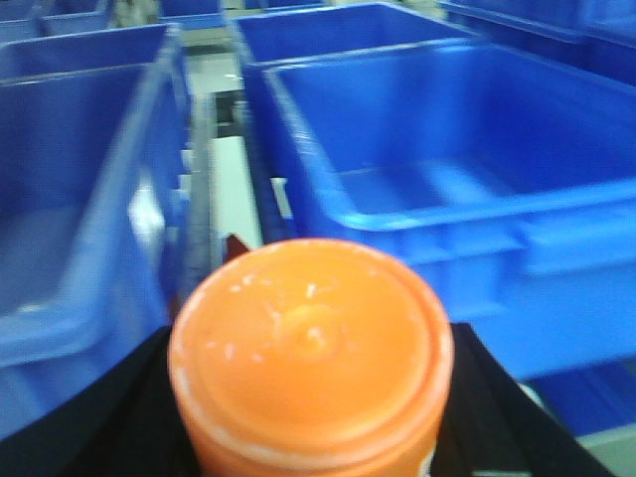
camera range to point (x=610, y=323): 34.4 centimetres.
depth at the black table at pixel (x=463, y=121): Black table not visible.
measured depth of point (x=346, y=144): 67.9 centimetres.
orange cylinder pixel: (x=310, y=348)
